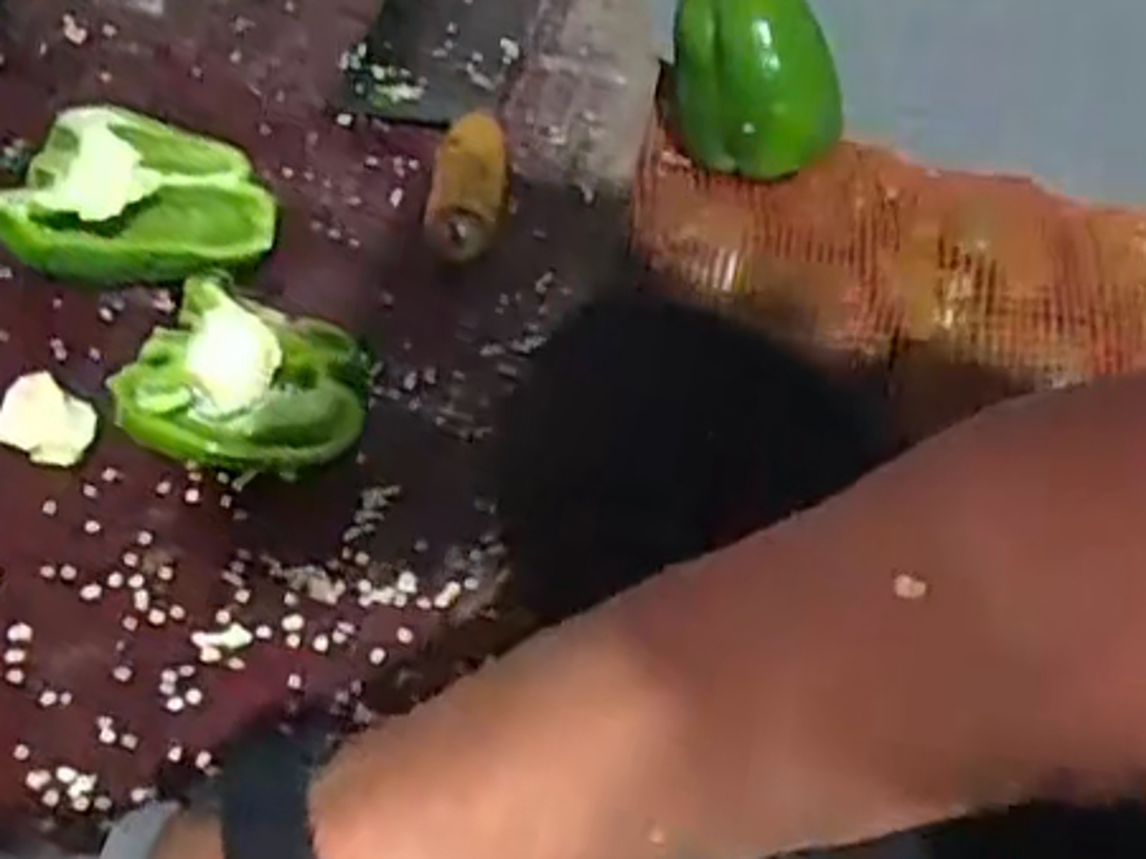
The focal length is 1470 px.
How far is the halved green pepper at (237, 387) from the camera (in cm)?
53.5
